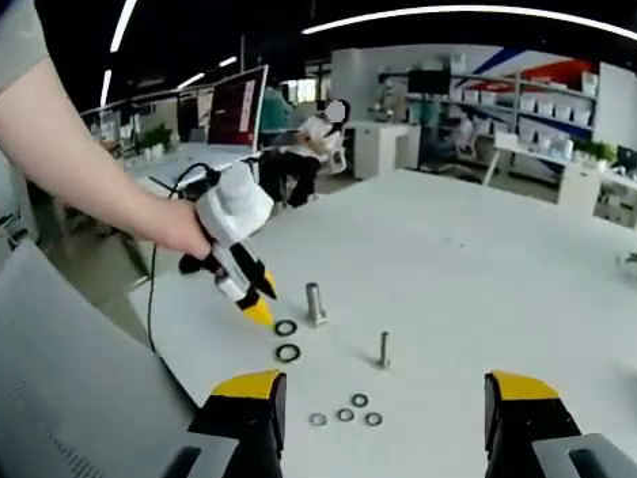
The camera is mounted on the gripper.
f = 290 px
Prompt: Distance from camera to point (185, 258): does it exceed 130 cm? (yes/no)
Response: No.

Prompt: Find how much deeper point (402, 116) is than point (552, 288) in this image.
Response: Around 404.2 cm.

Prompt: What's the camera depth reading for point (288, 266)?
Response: Around 55.5 cm.

